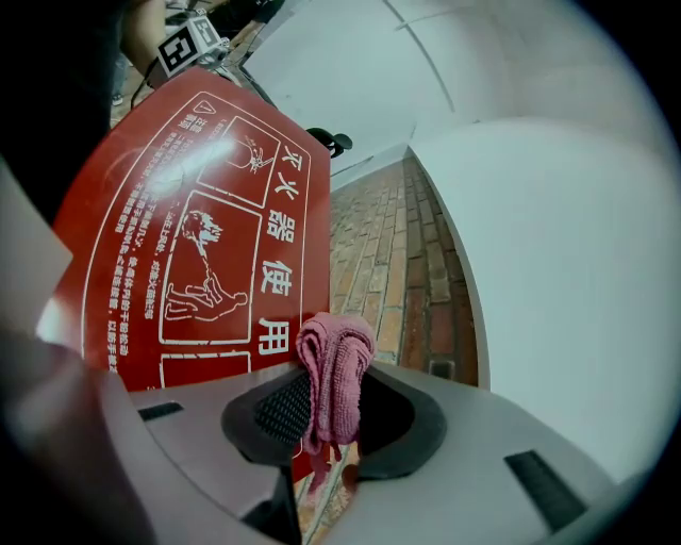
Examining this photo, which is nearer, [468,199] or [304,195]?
[304,195]

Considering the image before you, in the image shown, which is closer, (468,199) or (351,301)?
(468,199)

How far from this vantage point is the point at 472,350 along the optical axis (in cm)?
22.3

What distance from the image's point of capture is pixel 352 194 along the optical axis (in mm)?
1504

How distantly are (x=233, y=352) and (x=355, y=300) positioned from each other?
16.52 inches

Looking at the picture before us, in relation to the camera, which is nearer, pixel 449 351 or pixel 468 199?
pixel 449 351

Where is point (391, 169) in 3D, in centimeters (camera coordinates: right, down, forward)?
(58.5, -119.1, 157.5)

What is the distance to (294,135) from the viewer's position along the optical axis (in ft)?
0.448

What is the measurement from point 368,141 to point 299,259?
98.33 inches

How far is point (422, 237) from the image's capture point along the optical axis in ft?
1.689

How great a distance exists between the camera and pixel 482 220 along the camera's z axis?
0.766 ft

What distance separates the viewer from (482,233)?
0.217 m

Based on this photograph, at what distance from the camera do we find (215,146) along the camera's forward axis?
7.6 centimetres

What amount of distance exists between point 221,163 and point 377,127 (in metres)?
2.509

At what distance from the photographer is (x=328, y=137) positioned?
0.573 meters

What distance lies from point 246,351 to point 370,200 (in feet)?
3.914

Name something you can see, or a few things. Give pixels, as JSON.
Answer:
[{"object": "cloth", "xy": [332, 373]}, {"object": "lid", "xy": [182, 234]}]

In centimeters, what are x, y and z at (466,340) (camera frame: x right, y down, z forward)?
(23.9, 12.2, 24.3)
